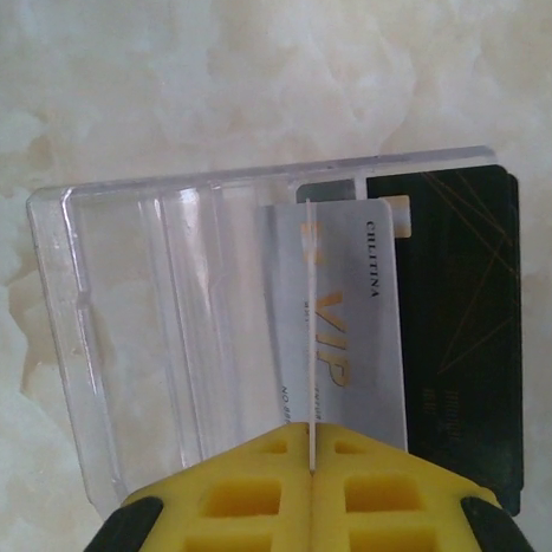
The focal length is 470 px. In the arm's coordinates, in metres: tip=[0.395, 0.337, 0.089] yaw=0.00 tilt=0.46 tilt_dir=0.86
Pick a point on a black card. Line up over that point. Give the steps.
Black card: pixel (465, 328)
Going straight down, the gripper lands at: (240, 352)
Error right in the image ≈ 0.047 m
Error up in the image ≈ 0.018 m
Image right, in the arm's axes = (cos(yaw), sin(yaw)) = (cos(0.00), sin(0.00)) = (1.000, 0.000)
Image up, in the arm's axes = (-sin(yaw), cos(yaw)) = (0.000, 1.000)
Move = error right · image right + error up · image up = 0.047 · (1.000, 0.000) + 0.018 · (0.000, 1.000) = (0.047, 0.018) m
Goal = tip + move = (0.395, 0.337) + (0.047, 0.018) = (0.442, 0.355) m
Length of the move = √(0.047² + 0.018²) = 0.050 m
Lined up to begin with (within 0.02 m)? 0.050 ≥ 0.02, so no
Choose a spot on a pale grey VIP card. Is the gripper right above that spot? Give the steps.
Pale grey VIP card: pixel (343, 328)
Going straight down, the gripper lands at: (240, 352)
Error right in the image ≈ 0.018 m
Error up in the image ≈ 0.018 m
Image right, in the arm's axes = (cos(yaw), sin(yaw)) = (cos(0.00), sin(0.00)) = (1.000, 0.000)
Image up, in the arm's axes = (-sin(yaw), cos(yaw)) = (0.000, 1.000)
Move = error right · image right + error up · image up = 0.018 · (1.000, 0.000) + 0.018 · (0.000, 1.000) = (0.018, 0.018) m
Goal = tip + move = (0.395, 0.337) + (0.018, 0.018) = (0.413, 0.355) m
Length of the move = √(0.018² + 0.018²) = 0.025 m
Lined up (within 0.02 m)? 0.025 ≥ 0.02, so no
